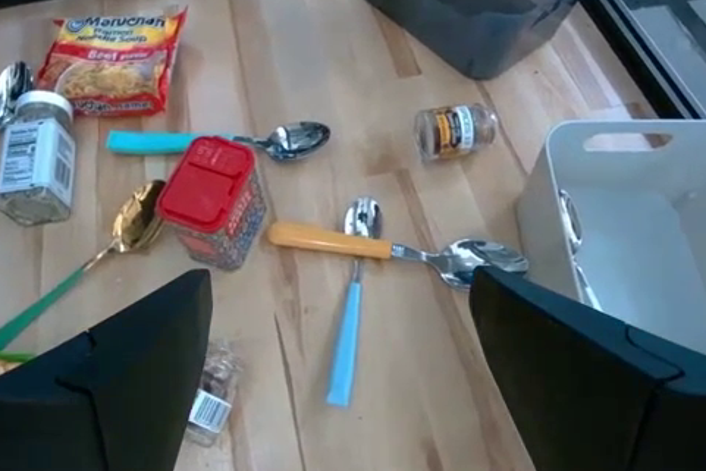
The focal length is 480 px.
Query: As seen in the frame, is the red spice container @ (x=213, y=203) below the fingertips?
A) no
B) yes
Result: A)
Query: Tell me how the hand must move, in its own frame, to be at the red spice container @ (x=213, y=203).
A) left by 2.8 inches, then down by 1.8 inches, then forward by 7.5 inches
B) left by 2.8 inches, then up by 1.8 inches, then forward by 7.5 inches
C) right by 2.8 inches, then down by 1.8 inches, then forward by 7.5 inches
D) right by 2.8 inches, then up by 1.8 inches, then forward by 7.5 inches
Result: A)
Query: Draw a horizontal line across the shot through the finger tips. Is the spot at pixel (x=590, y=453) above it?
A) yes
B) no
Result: B)
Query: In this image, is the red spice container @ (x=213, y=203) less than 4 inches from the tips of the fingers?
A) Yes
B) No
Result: B)
